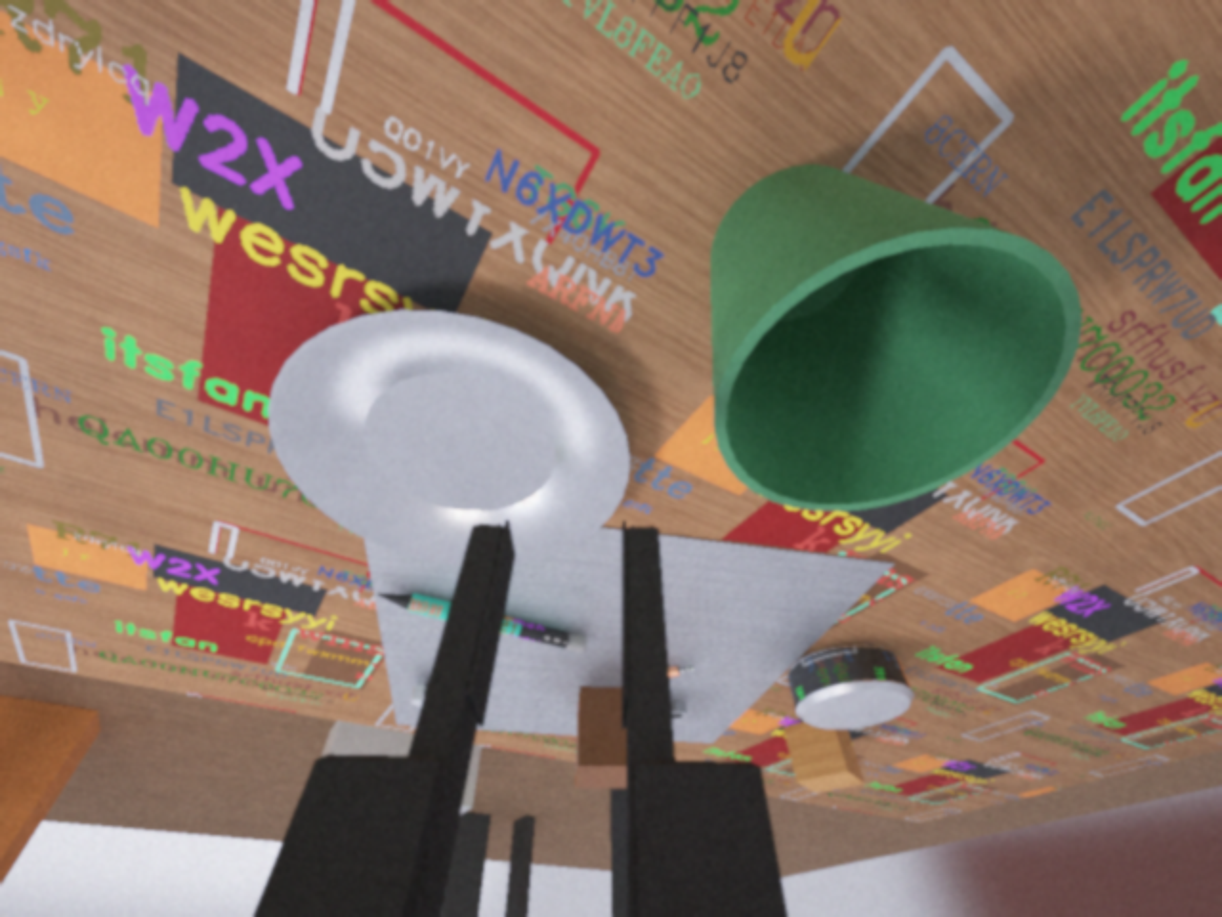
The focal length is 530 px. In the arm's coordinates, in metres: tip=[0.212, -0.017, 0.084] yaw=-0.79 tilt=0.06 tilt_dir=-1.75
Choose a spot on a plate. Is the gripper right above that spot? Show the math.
Plate: at (447, 436)
Where the gripper would land: (581, 282)
Error right in the image ≈ -0.063 m
Error up in the image ≈ -0.070 m
Image right, in the arm's axes = (cos(yaw), sin(yaw)) = (cos(-0.79), sin(-0.79)) = (0.704, -0.710)
Image up, in the arm's axes = (-sin(yaw), cos(yaw)) = (0.710, 0.704)
Move = error right × image right + error up × image up = -0.063 × (0.704, -0.710) + (-0.070) × (0.710, 0.704) = (-0.094, -0.005) m
New position = tip + move = (0.212, -0.017) + (-0.094, -0.005) = (0.118, -0.022) m
Length of the move = √((-0.094)² + (-0.005)²) = 0.094 m
Lined up (within 0.02 m)? 0.094 ≥ 0.02, so no
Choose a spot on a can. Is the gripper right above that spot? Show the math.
Can: at (848, 686)
Where the gripper would land: (581, 282)
Error right in the image ≈ 0.181 m
Error up in the image ≈ -0.283 m
Image right, in the arm's axes = (cos(yaw), sin(yaw)) = (cos(-0.79), sin(-0.79)) = (0.704, -0.710)
Image up, in the arm's axes = (-sin(yaw), cos(yaw)) = (0.710, 0.704)
Move = error right × image right + error up × image up = 0.181 × (0.704, -0.710) + (-0.283) × (0.710, 0.704) = (-0.074, -0.328) m
New position = tip + move = (0.212, -0.017) + (-0.074, -0.328) = (0.138, -0.345) m
Length of the move = √((-0.074)² + (-0.328)²) = 0.336 m
Lined up (within 0.02 m)? 0.336 ≥ 0.02, so no
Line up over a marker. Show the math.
Marker: at (510, 627)
Where the gripper would land: (581, 282)
Error right in the image ≈ -0.055 m
Error up in the image ≈ -0.237 m
Image right, in the arm's axes = (cos(yaw), sin(yaw)) = (cos(-0.79), sin(-0.79)) = (0.704, -0.710)
Image up, in the arm's axes = (-sin(yaw), cos(yaw)) = (0.710, 0.704)
Move = error right × image right + error up × image up = -0.055 × (0.704, -0.710) + (-0.237) × (0.710, 0.704) = (-0.207, -0.128) m
New position = tip + move = (0.212, -0.017) + (-0.207, -0.128) = (0.005, -0.145) m
Length of the move = √((-0.207)² + (-0.128)²) = 0.243 m
Lined up already (within 0.02 m)? 0.243 ≥ 0.02, so no
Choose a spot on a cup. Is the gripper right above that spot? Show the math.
Cup: at (875, 341)
Where the gripper would land: (581, 282)
Error right in the image ≈ 0.100 m
Error up in the image ≈ -0.004 m
Image right, in the arm's axes = (cos(yaw), sin(yaw)) = (cos(-0.79), sin(-0.79)) = (0.704, -0.710)
Image up, in the arm's axes = (-sin(yaw), cos(yaw)) = (0.710, 0.704)
Move = error right × image right + error up × image up = 0.100 × (0.704, -0.710) + (-0.004) × (0.710, 0.704) = (0.068, -0.074) m
New position = tip + move = (0.212, -0.017) + (0.068, -0.074) = (0.280, -0.091) m
Length of the move = √(0.068² + (-0.074)²) = 0.100 m
Lined up (within 0.02 m)? 0.100 ≥ 0.02, so no
